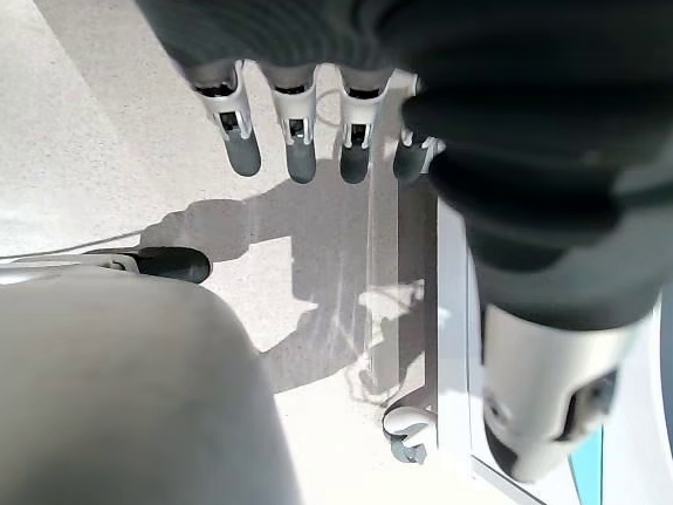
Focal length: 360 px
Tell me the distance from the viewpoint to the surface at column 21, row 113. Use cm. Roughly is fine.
55
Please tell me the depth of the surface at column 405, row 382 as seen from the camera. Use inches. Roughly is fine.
31
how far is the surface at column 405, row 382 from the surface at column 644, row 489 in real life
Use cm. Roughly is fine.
46
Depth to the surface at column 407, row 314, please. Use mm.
786
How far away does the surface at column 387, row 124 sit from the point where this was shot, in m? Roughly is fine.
0.78
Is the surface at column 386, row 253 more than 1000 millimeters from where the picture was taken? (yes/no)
No.
